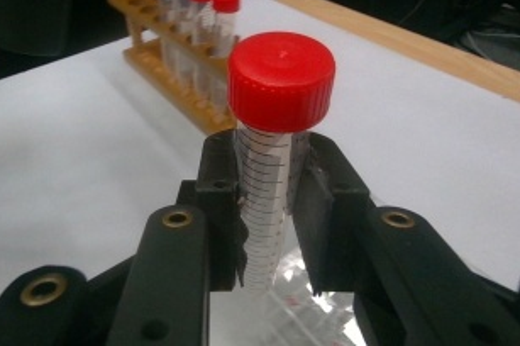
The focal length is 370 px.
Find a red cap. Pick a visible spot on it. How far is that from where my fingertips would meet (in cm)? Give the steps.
Where the fingertips would meet: at (258, 163), depth ≈ 11.2 cm
Red cap: at (282, 63), depth ≈ 6.0 cm
Ahead = object depth − fingertip depth = 6.0 − 11.2 = -5.2 cm
Right of the fingertips ≈ 0.0 cm
Down from the fingertips ≈ -1.9 cm
Distance = √(ahead² + right² + down²) = √((-5.2)² + 0.0² + (-1.9)²) = 5.5 cm
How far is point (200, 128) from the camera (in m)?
0.355
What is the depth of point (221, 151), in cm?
8.1
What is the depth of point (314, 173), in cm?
7.5
